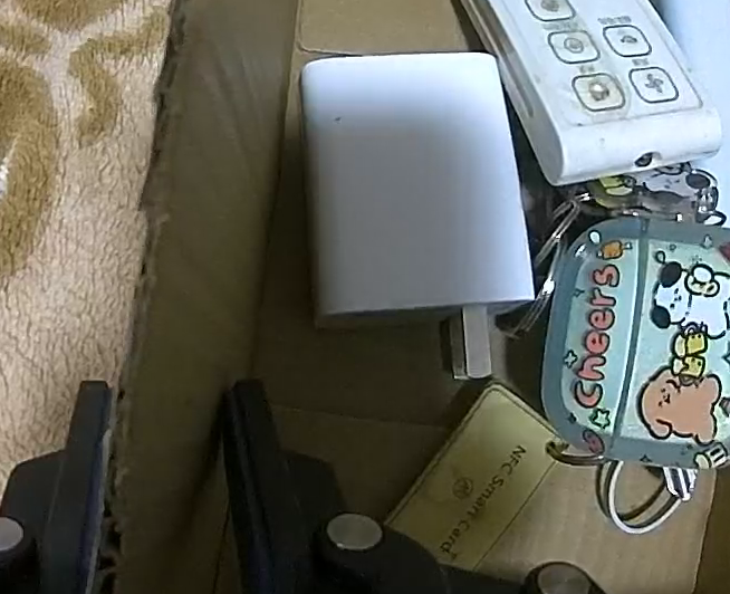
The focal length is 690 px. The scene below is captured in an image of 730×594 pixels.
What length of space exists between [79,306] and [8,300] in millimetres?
23

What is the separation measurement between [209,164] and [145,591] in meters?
0.058

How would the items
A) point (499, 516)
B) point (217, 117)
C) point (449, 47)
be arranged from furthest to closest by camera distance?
1. point (449, 47)
2. point (499, 516)
3. point (217, 117)

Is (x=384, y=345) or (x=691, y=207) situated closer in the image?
(x=691, y=207)

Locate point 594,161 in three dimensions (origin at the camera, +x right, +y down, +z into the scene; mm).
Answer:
(53, -28, 147)

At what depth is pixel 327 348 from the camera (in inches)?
6.68

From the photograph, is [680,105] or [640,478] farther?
[640,478]

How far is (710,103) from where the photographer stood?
0.152 m

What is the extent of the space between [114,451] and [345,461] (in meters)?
0.104

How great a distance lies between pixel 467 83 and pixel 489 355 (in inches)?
2.50

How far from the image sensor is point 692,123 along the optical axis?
14.9 centimetres

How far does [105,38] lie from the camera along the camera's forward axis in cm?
19.6

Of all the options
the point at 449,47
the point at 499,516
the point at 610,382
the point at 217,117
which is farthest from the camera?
the point at 449,47

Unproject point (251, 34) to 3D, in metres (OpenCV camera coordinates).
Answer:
(-0.018, -0.045, 0.111)

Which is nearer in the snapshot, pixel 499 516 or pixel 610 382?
pixel 610 382

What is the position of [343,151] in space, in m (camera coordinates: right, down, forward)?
(-0.004, -0.033, 0.155)

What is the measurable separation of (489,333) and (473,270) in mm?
17

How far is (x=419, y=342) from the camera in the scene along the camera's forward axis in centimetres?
17.1

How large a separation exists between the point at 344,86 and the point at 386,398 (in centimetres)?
7.5

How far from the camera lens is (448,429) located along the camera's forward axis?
0.169 m

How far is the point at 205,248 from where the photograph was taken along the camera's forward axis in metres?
0.094

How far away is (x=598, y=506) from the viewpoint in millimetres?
169

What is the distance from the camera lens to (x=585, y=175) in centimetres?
14.9
